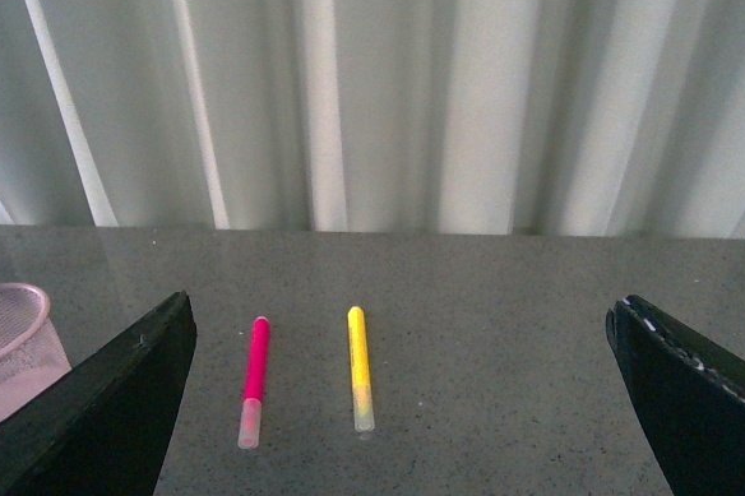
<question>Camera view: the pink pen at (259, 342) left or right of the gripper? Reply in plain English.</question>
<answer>With the gripper as reference, the pink pen at (259, 342) sits to the left.</answer>
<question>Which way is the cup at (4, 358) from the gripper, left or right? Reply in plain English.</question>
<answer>The side of the gripper that the cup at (4, 358) is on is the left.</answer>
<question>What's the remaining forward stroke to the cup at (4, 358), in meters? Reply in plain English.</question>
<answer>The approach-axis offset between the TCP and the cup at (4, 358) is 0.158 meters.</answer>
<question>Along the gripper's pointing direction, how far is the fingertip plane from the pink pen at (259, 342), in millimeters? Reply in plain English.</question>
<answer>Projected onto the approach axis, the distance from the fingertips to the pink pen at (259, 342) comes to 264 millimeters.</answer>
